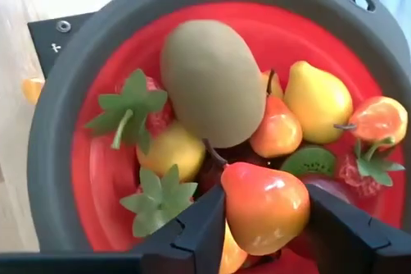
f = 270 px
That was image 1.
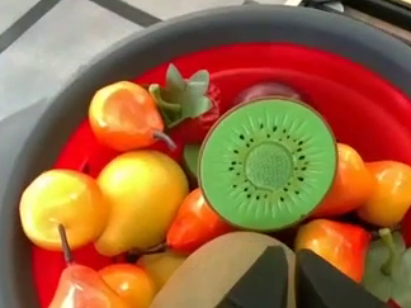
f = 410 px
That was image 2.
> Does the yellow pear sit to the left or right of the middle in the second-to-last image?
Right
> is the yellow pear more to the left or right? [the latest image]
Left
